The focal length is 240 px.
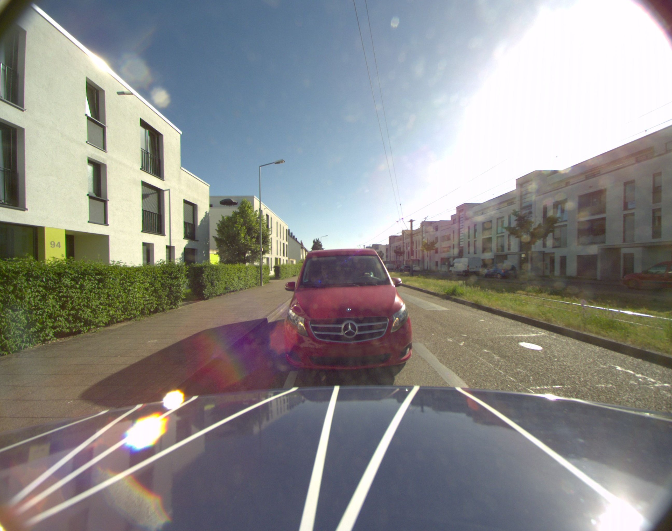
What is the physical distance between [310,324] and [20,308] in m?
4.88

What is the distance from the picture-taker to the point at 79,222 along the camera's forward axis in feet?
26.8

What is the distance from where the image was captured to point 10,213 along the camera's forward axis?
6.44 meters

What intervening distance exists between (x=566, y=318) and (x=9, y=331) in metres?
11.0

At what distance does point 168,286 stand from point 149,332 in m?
2.06

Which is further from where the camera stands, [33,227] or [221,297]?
[221,297]

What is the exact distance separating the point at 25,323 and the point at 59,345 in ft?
2.90

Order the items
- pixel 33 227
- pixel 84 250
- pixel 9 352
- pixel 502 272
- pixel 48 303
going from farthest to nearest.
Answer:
pixel 502 272
pixel 84 250
pixel 33 227
pixel 48 303
pixel 9 352

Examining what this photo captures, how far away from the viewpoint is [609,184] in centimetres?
2178

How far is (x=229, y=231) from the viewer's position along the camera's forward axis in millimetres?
16068

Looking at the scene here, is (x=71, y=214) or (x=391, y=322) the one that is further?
(x=71, y=214)

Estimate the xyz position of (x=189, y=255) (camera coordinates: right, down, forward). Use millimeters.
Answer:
(-9189, -797, 14698)

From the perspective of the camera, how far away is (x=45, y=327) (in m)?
4.27

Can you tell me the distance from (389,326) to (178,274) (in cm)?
737

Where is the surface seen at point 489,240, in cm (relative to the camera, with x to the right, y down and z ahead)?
(2583, -464, 3995)

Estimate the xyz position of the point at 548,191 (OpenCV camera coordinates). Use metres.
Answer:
(26.33, -9.56, 29.35)

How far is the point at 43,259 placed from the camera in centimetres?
719

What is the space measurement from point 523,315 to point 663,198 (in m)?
24.5

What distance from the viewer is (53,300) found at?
14.3 ft

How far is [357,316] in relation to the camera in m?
3.19

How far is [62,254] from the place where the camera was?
7.66 m

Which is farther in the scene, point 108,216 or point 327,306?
point 108,216

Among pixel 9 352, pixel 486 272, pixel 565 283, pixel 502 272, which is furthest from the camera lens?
pixel 486 272
